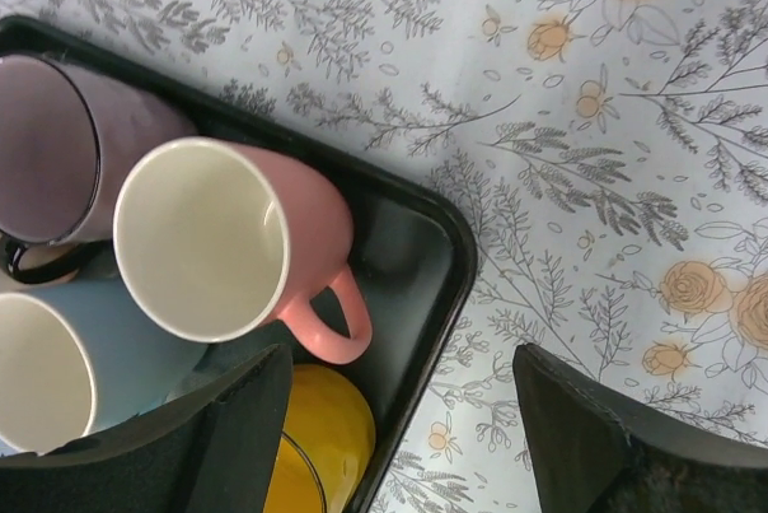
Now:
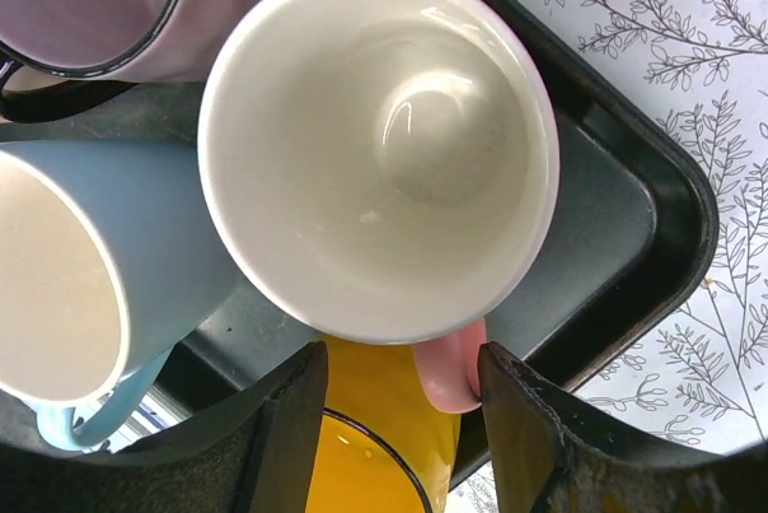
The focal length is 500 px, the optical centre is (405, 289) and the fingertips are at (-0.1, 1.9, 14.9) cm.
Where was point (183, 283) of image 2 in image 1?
[139, 363]
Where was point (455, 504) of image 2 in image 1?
[401, 511]
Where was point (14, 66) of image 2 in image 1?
[22, 249]
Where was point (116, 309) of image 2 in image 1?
[88, 381]
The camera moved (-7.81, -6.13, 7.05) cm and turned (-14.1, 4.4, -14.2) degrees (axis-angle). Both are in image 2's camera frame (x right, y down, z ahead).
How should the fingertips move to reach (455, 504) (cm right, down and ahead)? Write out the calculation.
In image 1: (401, 511)
Lens distortion: small
Corrected for the turn = (401, 511) rotated by (14.1, -4.4, 14.2) degrees = (328, 366)
Disparity in y = 366 − 504 = -138 px
Pixels from centre = 366 − 289 = 77 px
Depth = (focal length × move down − pixels from centre × move ahead) / disparity = (500 × (-6.13) − 77 × 7.05) / (-138) = (-3065 − 542.85) / (-138) = -3607.85 / (-138) = 26.1 cm
Right of the camera = (x − centre x) × depth / focal length = (455 − 405) × 26.1 / 500 = 2.6 cm
Down from the camera = (y − centre y) × depth / focal length = (504 − 289) × 26.1 / 500 = 11.2 cm
Offset = (right, down, depth) − fingertips = (2.6, 11.2, 26.1) − (-0.1, 1.9, 14.9) = (2.7, 9.3, 11.2) cm
Is that point where the fingertips would close? no
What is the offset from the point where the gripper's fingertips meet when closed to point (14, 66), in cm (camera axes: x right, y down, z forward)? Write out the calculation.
In image 1: (22, 249)
Lens distortion: small
Corrected for the turn = (22, 249) rotated by (14.1, -4.4, 14.2) degrees = (-36, -1)
Disparity in y = -1 − 66 = -67 px
Pixels from centre = -1 − 289 = -290 px
Depth = (focal length × move down − pixels from centre × move ahead) / disparity = (500 × (-6.13) − (-290) × 7.05) / (-67) = (-3065 − (-2044.5)) / (-67) = -1020.5 / (-67) = 15.2 cm
Right of the camera ≈ -12.0 cm
Down from the camera ≈ -6.9 cm
Offset = (right, down, depth) − fingertips = (-12.0, -6.9, 15.2) − (-0.1, 1.9, 14.9) = (-11.9, -8.8, 0.3) cm
Is that point where the fingertips would close? no
